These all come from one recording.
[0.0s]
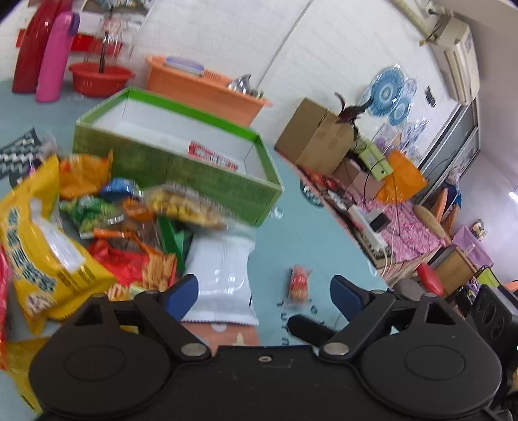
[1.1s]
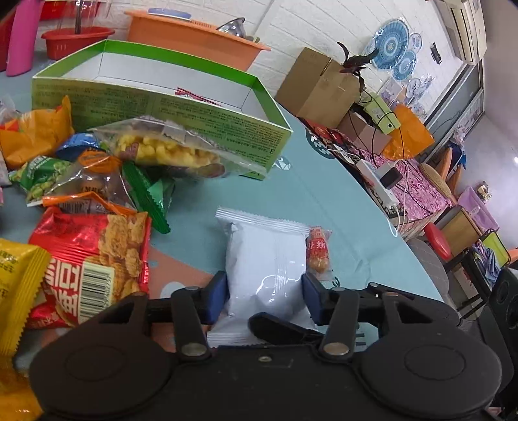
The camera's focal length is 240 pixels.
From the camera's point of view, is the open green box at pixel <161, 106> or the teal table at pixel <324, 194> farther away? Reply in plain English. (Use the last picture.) The teal table is further.
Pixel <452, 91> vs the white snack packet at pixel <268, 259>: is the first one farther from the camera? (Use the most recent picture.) Yes.
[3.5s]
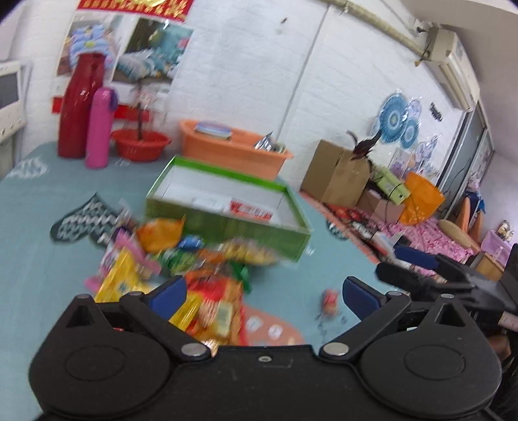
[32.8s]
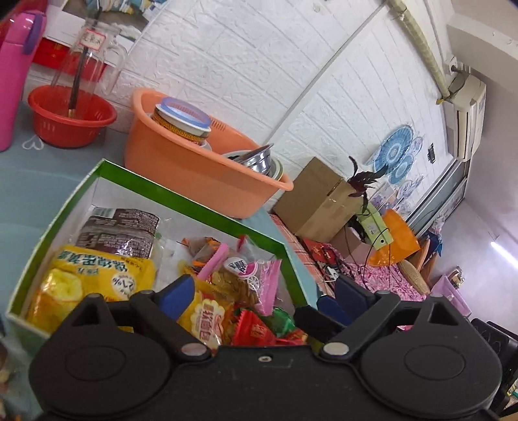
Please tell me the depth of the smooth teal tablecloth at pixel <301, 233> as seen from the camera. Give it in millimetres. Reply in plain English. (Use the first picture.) That's 377 mm.
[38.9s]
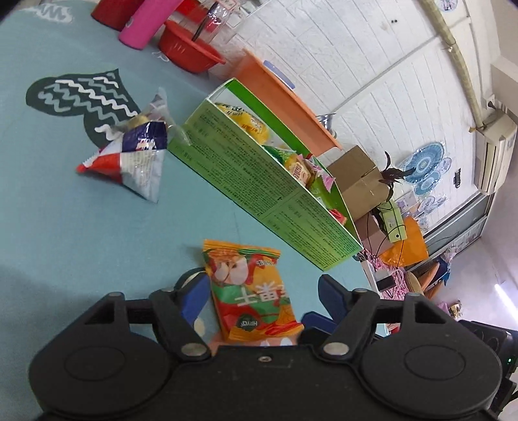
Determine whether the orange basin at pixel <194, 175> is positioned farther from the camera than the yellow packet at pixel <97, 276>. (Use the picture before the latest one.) Yes.
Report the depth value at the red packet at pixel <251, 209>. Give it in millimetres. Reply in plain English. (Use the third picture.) 477 mm or so.
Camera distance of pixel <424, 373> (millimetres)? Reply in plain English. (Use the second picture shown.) It's about 43 mm away.
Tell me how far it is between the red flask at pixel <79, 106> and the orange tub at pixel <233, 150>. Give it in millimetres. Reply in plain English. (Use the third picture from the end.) About 418 mm.
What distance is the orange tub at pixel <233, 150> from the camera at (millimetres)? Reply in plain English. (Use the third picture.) I'd say 553 mm.
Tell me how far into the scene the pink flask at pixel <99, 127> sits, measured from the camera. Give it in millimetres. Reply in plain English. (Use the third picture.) 410 mm, roughly.
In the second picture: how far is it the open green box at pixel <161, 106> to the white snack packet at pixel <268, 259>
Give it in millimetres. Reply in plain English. Close to 150 mm.
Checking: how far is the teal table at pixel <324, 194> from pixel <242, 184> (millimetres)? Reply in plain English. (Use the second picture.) Around 121 mm.
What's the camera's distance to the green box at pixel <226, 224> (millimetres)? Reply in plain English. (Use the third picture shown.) It's about 354 mm away.
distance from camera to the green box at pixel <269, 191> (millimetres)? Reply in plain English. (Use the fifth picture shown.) 248 mm or so.
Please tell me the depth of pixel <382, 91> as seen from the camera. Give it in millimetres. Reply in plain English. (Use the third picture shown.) Estimated at 943 mm.
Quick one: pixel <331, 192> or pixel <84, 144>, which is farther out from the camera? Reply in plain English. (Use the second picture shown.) It would be pixel <331, 192>.
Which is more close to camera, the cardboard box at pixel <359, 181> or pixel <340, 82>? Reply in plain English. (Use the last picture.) The closer one is pixel <340, 82>.
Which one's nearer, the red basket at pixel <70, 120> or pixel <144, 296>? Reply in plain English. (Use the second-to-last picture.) pixel <144, 296>
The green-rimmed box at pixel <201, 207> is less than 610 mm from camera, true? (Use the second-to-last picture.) Yes.
